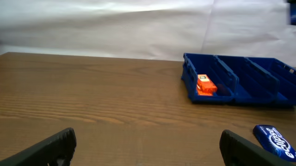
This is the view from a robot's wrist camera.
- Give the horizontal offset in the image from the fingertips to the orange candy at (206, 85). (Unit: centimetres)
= right 14.0
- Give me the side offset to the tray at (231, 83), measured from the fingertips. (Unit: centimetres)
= right 19.5
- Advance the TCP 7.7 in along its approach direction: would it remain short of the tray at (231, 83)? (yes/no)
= yes
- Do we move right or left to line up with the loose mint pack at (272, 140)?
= right
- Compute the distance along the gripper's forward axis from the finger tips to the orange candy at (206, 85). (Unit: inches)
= 11.1
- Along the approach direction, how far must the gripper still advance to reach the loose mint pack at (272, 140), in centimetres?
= 14.1
